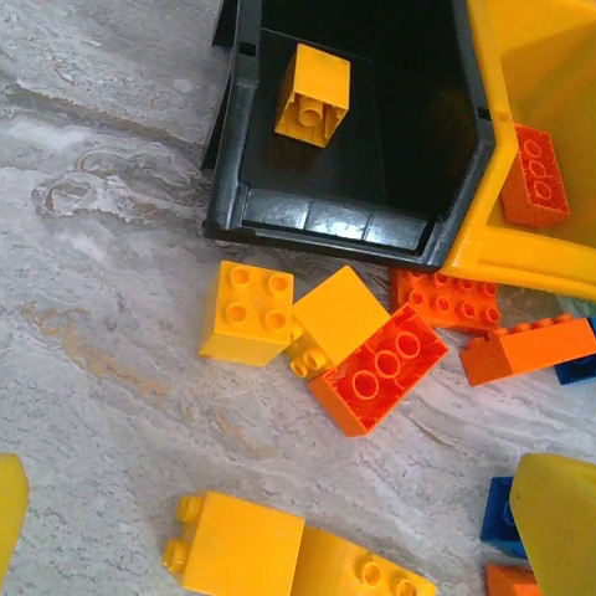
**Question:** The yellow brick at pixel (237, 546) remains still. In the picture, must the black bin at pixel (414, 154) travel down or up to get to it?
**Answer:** Down.

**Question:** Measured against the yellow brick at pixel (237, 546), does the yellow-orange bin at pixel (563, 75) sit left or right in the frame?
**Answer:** Right.

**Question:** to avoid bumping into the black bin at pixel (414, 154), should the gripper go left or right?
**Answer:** Left.

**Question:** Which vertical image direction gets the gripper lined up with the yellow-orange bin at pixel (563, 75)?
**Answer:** Up.

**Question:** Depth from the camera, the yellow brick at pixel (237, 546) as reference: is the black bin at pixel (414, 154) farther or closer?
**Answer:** Farther.

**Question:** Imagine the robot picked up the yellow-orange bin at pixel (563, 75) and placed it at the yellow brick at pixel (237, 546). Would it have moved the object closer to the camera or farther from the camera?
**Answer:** Closer.

